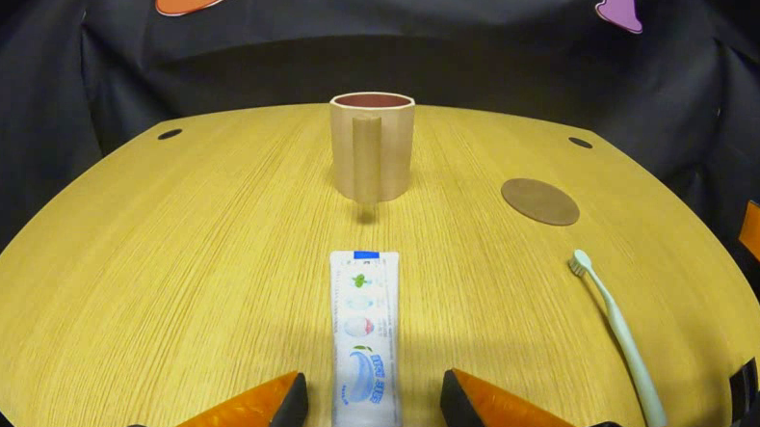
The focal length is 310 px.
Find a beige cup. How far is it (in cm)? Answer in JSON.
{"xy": [369, 165], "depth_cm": 23.0}
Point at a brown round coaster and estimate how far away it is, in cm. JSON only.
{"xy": [537, 199], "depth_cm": 29.3}
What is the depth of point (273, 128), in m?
0.428
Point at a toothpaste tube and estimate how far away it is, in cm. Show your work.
Position in the image: (361, 351)
Edges: (335, 364), (395, 363)
Apparent size = sqrt((395 - 335)^2 + (364 - 363)^2) = 60 px
Actual size ≈ 3.1 cm
Distance = focal length * actual size / apparent size = 310 * 3.1 / 60 = 16.0 cm
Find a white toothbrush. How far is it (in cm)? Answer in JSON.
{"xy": [579, 264], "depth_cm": 20.9}
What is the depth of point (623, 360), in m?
0.154
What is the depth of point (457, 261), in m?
0.222
